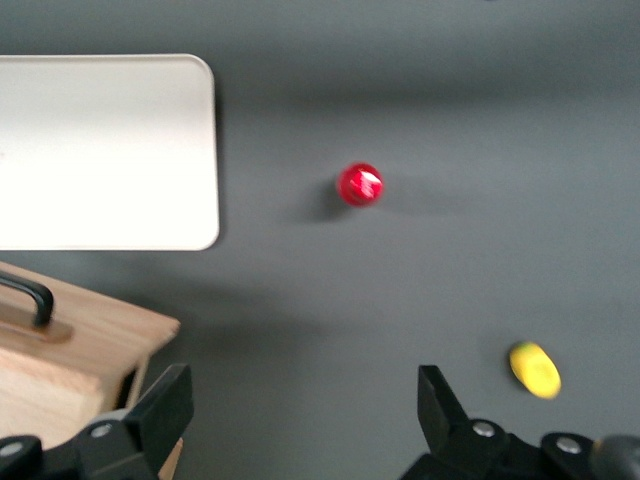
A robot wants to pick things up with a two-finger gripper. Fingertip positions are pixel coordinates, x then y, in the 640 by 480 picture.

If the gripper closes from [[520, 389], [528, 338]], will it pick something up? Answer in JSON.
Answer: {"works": true}

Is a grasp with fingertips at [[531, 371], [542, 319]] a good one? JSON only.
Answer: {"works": false, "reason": "finger_hits_object"}

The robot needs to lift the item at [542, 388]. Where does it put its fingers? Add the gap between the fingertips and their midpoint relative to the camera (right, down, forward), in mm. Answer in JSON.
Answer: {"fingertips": [[509, 378], [549, 354]], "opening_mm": 72, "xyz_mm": [316, 195, 590]}

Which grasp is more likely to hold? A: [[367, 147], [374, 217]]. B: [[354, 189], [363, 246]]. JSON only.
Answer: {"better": "A", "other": "finger_hits_object"}

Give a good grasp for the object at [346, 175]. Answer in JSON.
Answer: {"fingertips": [[353, 155], [364, 212]]}

